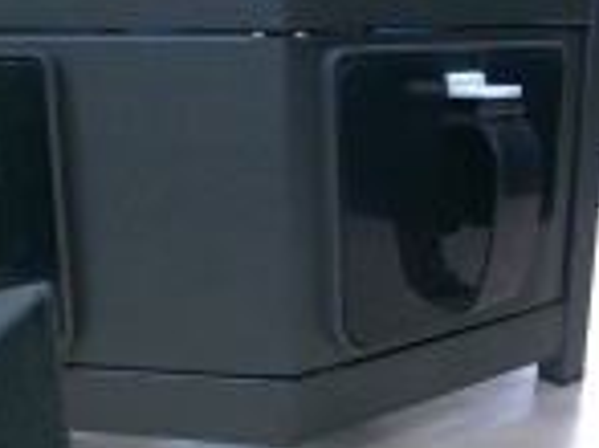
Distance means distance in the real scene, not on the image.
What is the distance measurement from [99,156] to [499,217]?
0.275 ft

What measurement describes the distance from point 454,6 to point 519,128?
31mm

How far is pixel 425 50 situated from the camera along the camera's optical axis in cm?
18.7

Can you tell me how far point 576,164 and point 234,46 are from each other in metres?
0.096

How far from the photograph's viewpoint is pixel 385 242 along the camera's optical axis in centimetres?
19.0

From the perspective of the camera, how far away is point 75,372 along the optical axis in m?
0.201

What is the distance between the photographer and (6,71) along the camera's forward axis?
18.6cm

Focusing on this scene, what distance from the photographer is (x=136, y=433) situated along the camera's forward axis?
20.0 centimetres

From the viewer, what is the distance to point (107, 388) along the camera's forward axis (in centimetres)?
19.9

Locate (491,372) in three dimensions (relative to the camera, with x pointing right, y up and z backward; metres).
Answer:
(0.049, -0.038, -0.223)

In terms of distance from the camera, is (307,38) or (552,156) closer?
(307,38)

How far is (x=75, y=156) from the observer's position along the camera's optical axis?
18.9 cm

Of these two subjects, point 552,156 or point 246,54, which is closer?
point 246,54

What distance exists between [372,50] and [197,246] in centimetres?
5.3

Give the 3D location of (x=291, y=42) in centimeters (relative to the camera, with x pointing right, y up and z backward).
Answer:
(-0.1, 3.4, -17.1)

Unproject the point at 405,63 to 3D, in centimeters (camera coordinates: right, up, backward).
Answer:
(2.2, 3.3, -18.4)

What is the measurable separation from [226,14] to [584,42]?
9.3 centimetres

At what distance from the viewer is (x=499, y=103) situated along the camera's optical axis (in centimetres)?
18.3

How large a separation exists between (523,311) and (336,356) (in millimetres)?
60

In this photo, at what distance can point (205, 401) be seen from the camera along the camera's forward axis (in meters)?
0.192
